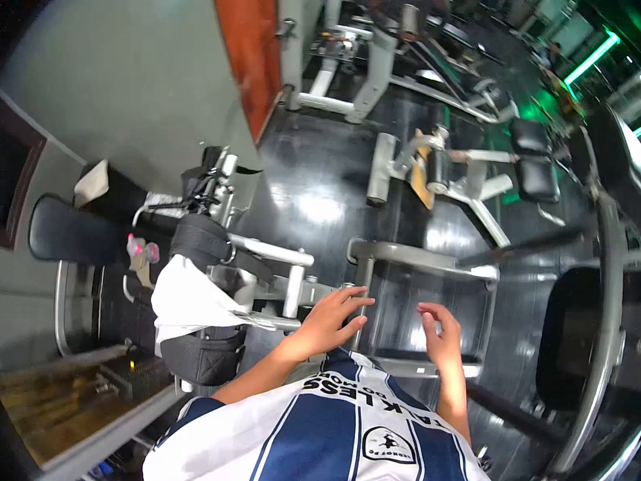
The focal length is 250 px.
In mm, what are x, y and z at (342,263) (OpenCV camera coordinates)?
(129, 134, 1421)

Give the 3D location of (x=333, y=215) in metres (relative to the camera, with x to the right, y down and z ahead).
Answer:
(0.076, -0.146, 1.455)

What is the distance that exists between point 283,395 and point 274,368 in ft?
0.31

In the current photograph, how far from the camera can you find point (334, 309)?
411mm

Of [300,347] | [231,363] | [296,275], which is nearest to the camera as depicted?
[300,347]

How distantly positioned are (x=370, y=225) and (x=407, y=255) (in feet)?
0.98

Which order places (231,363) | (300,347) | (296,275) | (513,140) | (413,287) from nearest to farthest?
(300,347) < (231,363) < (296,275) < (513,140) < (413,287)

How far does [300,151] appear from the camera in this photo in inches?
60.87

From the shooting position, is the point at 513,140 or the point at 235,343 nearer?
the point at 235,343

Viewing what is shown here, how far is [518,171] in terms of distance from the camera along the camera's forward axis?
0.90 meters

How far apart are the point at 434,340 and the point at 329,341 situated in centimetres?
18.3

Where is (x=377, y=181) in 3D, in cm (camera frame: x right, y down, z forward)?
(35.1, -36.8, 146.5)

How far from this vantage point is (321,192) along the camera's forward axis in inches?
59.56

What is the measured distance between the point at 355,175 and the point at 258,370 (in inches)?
53.48

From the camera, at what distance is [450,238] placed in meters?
1.49

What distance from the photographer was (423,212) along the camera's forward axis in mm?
1499

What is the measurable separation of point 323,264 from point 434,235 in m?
0.74

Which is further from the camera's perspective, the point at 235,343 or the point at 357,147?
the point at 357,147

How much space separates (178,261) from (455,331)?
518 millimetres

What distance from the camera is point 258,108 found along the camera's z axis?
1.39 meters

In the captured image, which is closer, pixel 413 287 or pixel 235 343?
pixel 235 343

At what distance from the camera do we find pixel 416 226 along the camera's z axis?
149.6cm

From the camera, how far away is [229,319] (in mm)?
389
